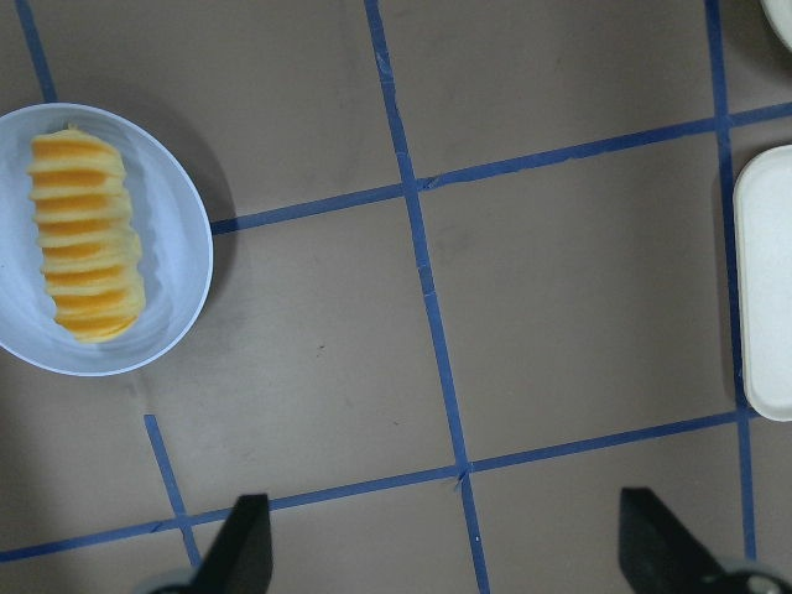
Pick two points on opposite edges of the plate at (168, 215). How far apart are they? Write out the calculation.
Actual size ≈ 19.4 cm
Opposite edges: (106, 111), (106, 374)
Size in the image = 374 - 111 = 263 px
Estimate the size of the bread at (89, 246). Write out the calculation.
Actual size ≈ 15.2 cm
Opposite edges: (71, 126), (103, 340)
Size in the image = √((103 - 71)² + (340 - 126)²) = 216 px
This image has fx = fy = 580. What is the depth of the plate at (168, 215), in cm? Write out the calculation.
Depth = focal length × actual size / size in the image = 580 × 19.4 / 263 = 42.8 cm
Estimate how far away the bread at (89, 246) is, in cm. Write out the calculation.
Depth = focal length × actual size / size in the image = 580 × 15.2 / 216 = 40.8 cm
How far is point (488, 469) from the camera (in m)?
0.489
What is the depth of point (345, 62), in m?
0.416
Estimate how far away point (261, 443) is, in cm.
48.1
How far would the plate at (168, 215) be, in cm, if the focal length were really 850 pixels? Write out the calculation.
Depth = focal length × actual size / size in the image = 850 × 19.4 / 263 = 62.7 cm
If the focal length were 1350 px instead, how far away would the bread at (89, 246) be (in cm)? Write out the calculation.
Depth = focal length × actual size / size in the image = 1350 × 15.2 / 216 = 95.0 cm
